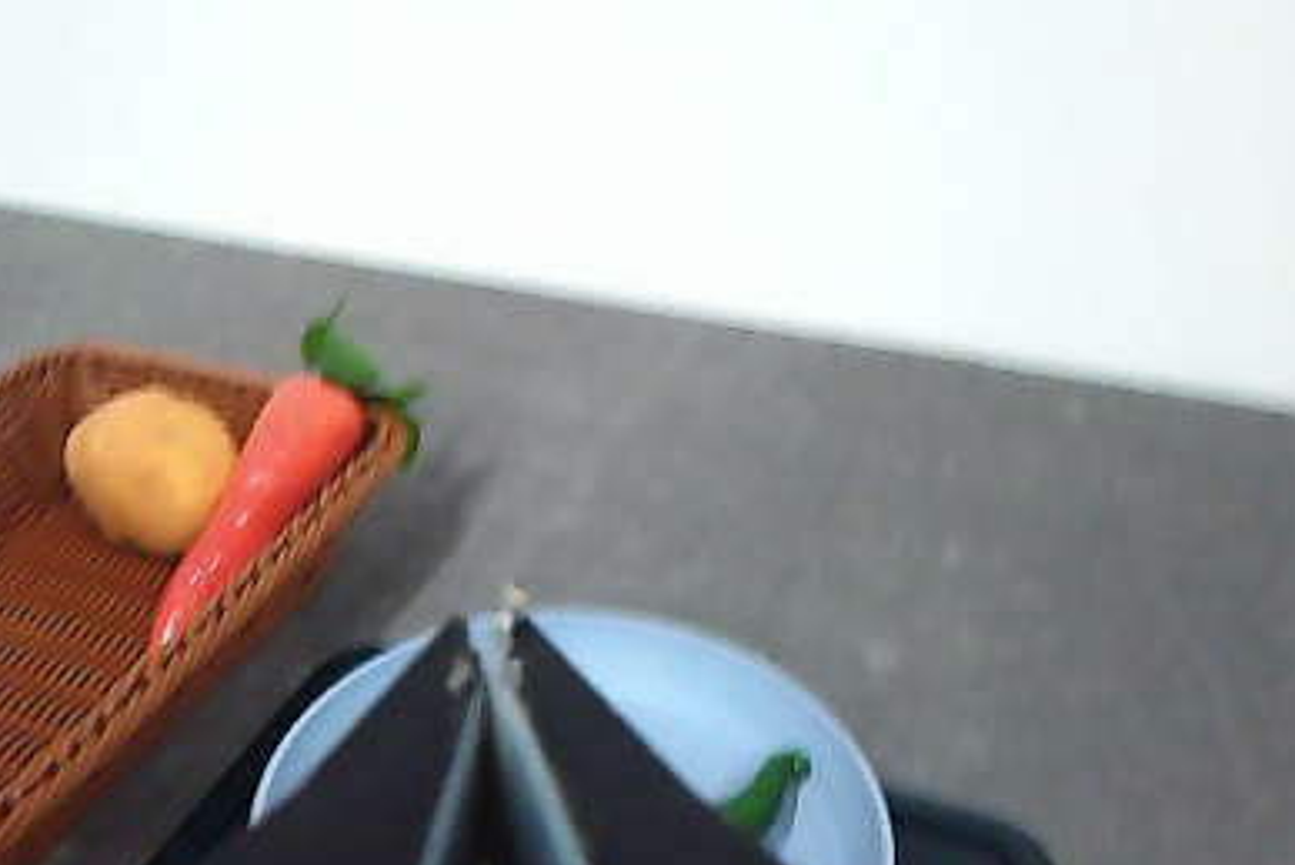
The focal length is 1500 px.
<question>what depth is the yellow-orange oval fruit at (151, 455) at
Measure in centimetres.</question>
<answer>59.3 cm from the camera.</answer>
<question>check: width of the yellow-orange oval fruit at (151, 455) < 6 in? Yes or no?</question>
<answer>yes</answer>
